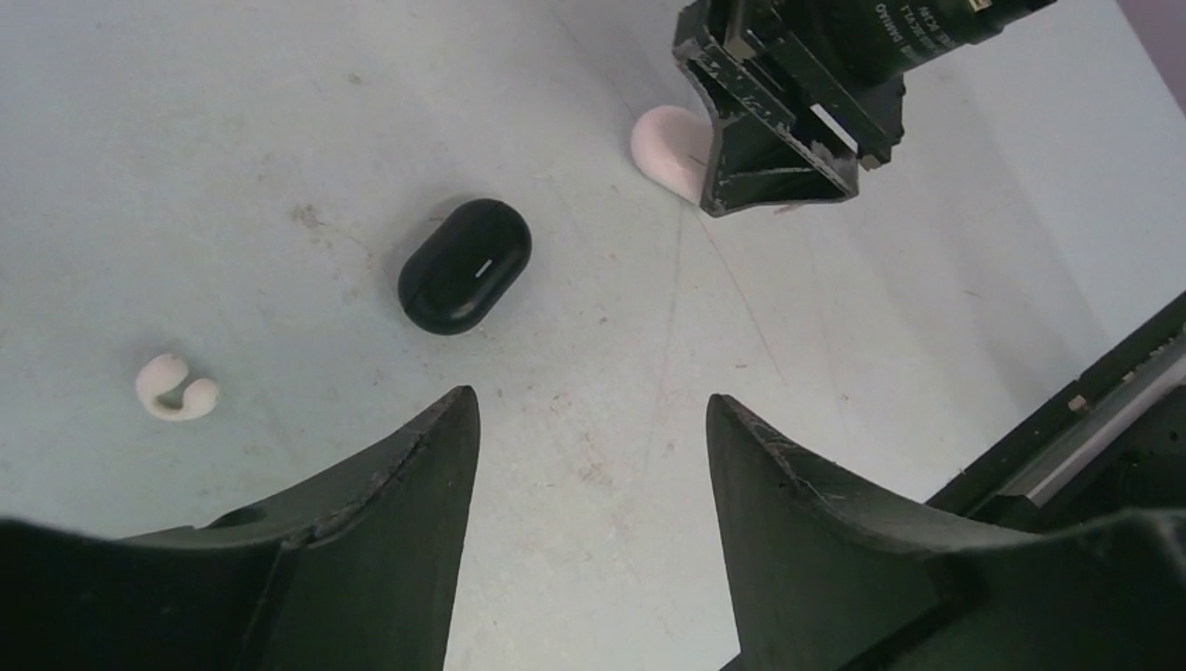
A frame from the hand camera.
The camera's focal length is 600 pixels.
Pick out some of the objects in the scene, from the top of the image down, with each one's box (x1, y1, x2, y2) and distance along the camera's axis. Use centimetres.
1. black oval object: [397, 199, 531, 336]; 25.0 cm
2. white curved object: [134, 354, 220, 421]; 22.3 cm

